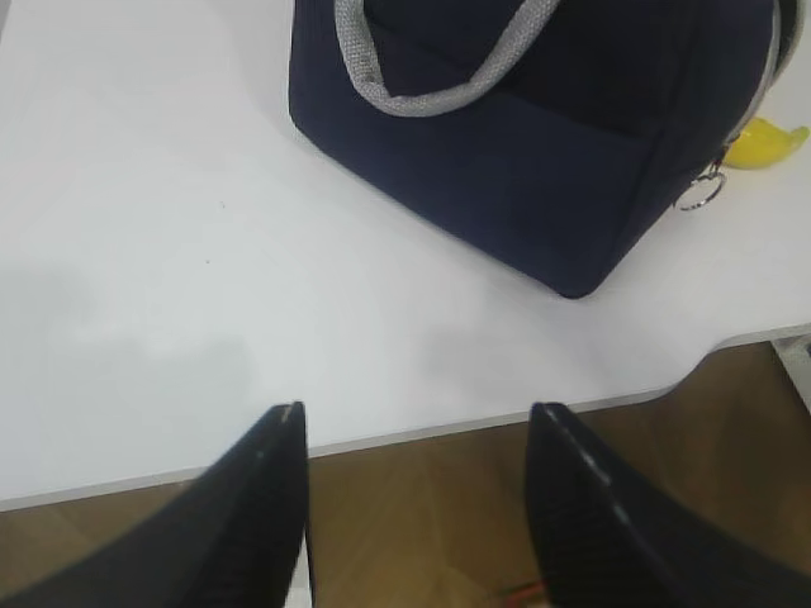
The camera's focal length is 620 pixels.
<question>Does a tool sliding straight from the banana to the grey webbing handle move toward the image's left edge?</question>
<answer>yes</answer>
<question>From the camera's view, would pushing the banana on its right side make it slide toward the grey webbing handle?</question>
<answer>yes</answer>
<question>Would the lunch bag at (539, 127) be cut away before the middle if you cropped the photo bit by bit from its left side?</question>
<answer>no</answer>
